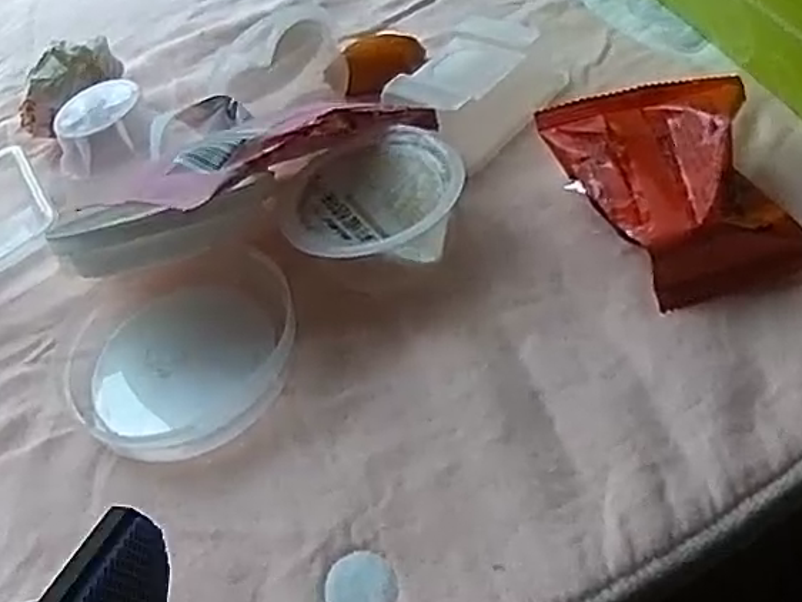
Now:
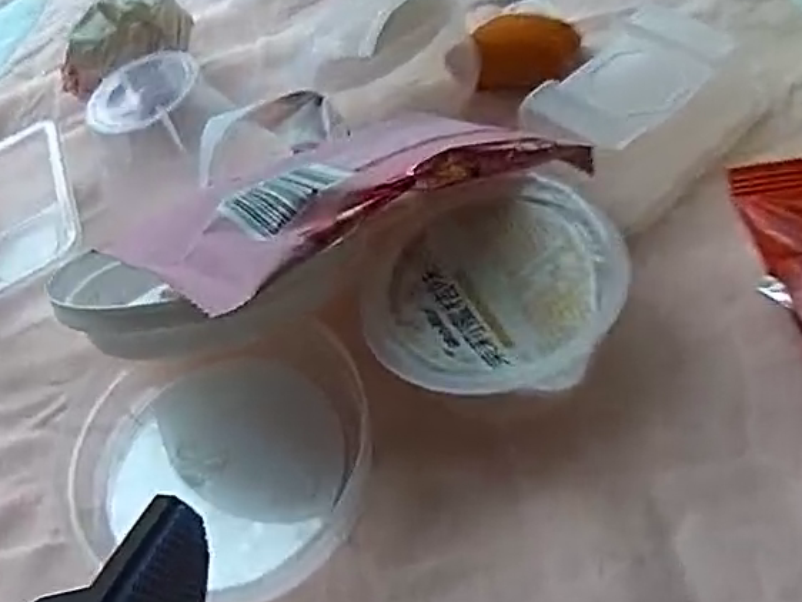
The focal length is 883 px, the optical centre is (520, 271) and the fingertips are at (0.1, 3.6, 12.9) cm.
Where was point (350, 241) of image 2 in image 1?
[270, 176]
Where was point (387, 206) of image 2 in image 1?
[294, 146]
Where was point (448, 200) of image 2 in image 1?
[335, 147]
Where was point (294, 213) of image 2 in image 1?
[231, 155]
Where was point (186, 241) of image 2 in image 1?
[153, 182]
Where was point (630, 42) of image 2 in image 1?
[460, 43]
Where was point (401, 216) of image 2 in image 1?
[304, 158]
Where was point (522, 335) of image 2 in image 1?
[394, 228]
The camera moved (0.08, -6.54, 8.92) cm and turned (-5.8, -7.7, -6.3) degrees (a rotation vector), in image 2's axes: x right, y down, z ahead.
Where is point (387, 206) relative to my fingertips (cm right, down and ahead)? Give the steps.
In image 1: (294, 146)
Lens distortion: small
With the camera's turn undone = (294, 146) rotated by (5.8, 7.7, 6.3) degrees = (433, 40)
Disparity in y = 40 - 206 = -166 px
Pixels from centre = 40 - 271 = -231 px
Depth = (focal length · move down - pixels from centre · move ahead) / disparity = (883 · (-6.54) - (-231) · 8.92) / (-166) = (-5774.82 - (-2060.52)) / (-166) = -3714.3 / (-166) = 22.4 cm
Right of the camera = (x - centre x) · depth / focal length = (387 - 520) · 22.4 / 883 = -3.4 cm
Down from the camera = (y - centre y) · depth / focal length = (206 - 271) · 22.4 / 883 = -1.6 cm
From the fingertips = (right, down, depth) - fingertips = (-3.4, -1.6, 22.4) - (0.1, 3.6, 12.9) = (-3.5, -5.2, 9.5) cm
Between the fingers? no
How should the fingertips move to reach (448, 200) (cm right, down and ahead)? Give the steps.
In image 1: (335, 147)
Lens distortion: small
With the camera's turn undone = (335, 147) rotated by (5.8, 7.7, 6.3) degrees = (473, 44)
Disparity in y = 44 - 200 = -156 px
Pixels from centre = 44 - 271 = -227 px
Depth = (focal length · move down - pixels from centre · move ahead) / disparity = (883 · (-6.54) - (-227) · 8.92) / (-156) = (-5774.82 - (-2024.84)) / (-156) = -3749.98 / (-156) = 24.0 cm
Right of the camera = (x - centre x) · depth / focal length = (448 - 520) · 24.0 / 883 = -2.0 cm
Down from the camera = (y - centre y) · depth / focal length = (200 - 271) · 24.0 / 883 = -1.9 cm
From the fingertips = (right, down, depth) - fingertips = (-2.0, -1.9, 24.0) - (0.1, 3.6, 12.9) = (-2.1, -5.5, 11.1) cm
Between the fingers? no
